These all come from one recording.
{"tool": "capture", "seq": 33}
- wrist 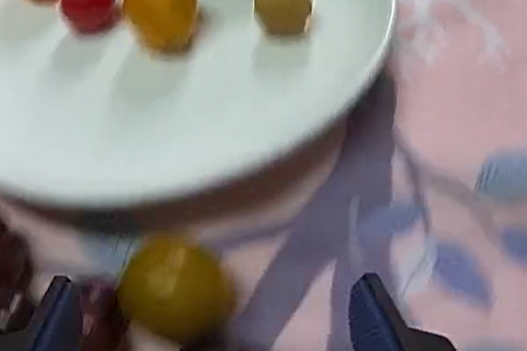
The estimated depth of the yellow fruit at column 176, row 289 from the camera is 17.4 centimeters.
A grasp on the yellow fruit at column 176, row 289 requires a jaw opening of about 4.0 centimeters.
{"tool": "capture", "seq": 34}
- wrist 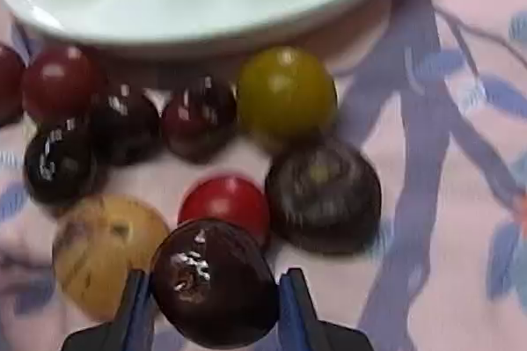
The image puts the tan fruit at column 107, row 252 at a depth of 16.5 centimeters.
